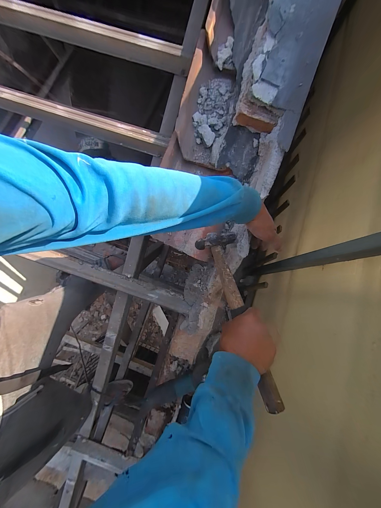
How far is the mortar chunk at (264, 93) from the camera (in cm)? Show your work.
Edges: (251, 85), (274, 97)
Actual size ≈ 4.9 cm
Size in pixels = √((274 − 251)² + (97 − 85)²) = 26 px
Focal length ≈ 190 px
Distance = focal length × actual size / size in pixels = 190 × 4.9 / 26 = 35.8 cm
